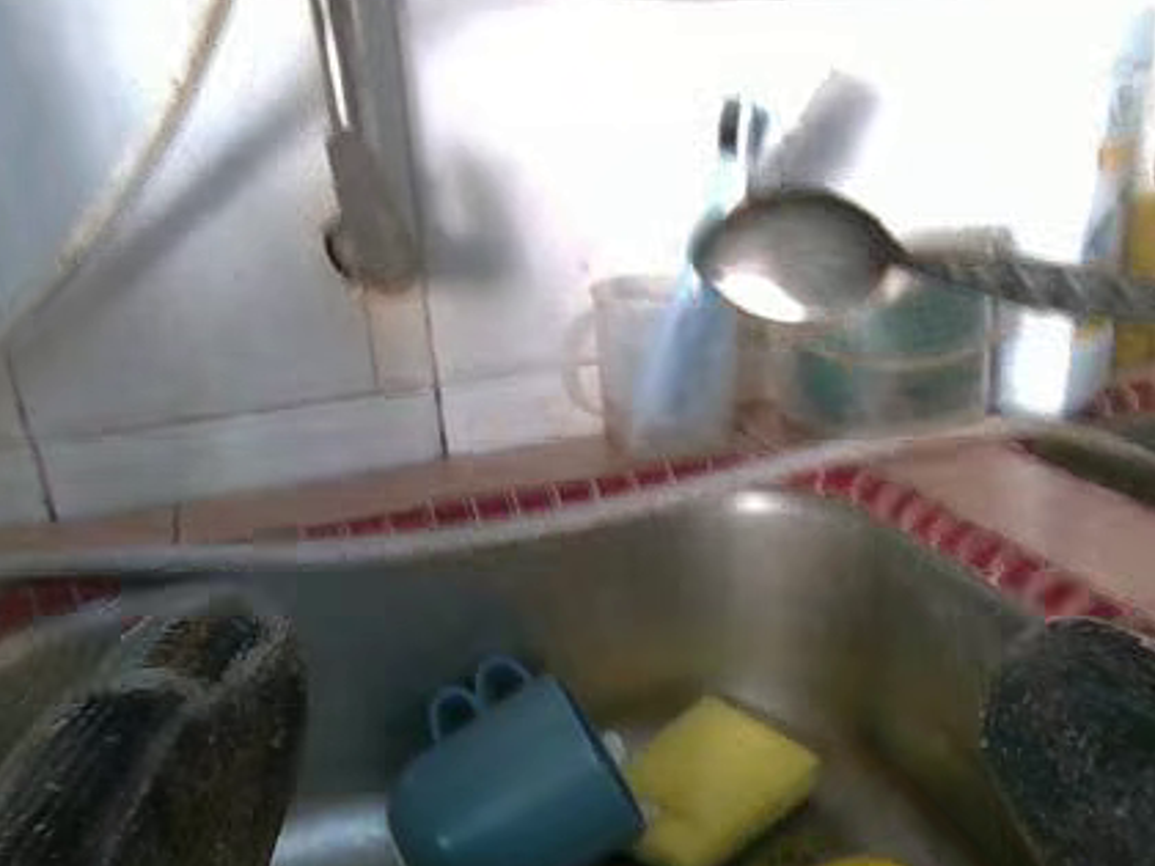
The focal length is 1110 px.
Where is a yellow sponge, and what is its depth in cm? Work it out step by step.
Position in the image: (716, 776)
Edge pixels: (666, 730), (751, 838)
Size in the image = √((751 − 666)² + (838 − 730)²) = 137 px
Actual size ≈ 6.7 cm
Distance from the camera = focal length × actual size / size in the image = 1110 × 6.7 / 137 = 54.3 cm
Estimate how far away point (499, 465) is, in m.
0.55
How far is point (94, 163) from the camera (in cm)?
47.3
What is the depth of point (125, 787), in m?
0.07
